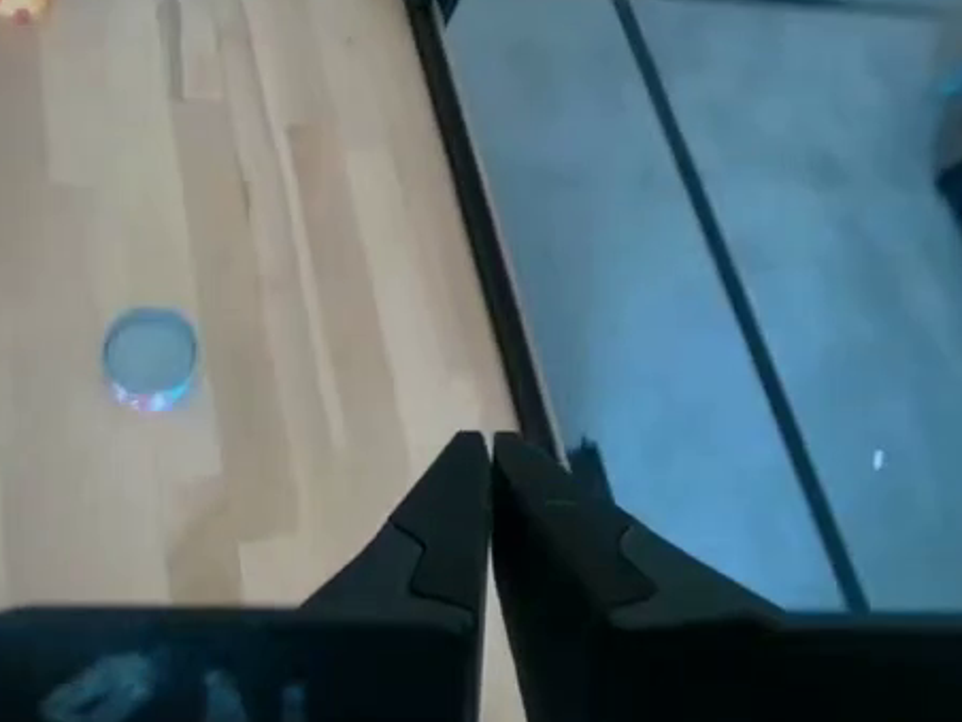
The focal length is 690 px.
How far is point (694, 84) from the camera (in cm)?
215.7
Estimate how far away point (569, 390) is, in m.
1.63
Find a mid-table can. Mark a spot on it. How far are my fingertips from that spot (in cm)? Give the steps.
Where the fingertips would meet: pixel (477, 465), depth ≈ 10.9 cm
Mid-table can: pixel (147, 354), depth ≈ 47.9 cm
Forward = object depth − fingertip depth = 47.9 − 10.9 = 37.0 cm
Right of the fingertips ≈ -19.3 cm
Down from the fingertips ≈ -1.3 cm
Total distance = √(forward² + right² + down²) = √(37.0² + (-19.3)² + (-1.3)²) = 41.8 cm
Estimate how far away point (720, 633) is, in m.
0.04
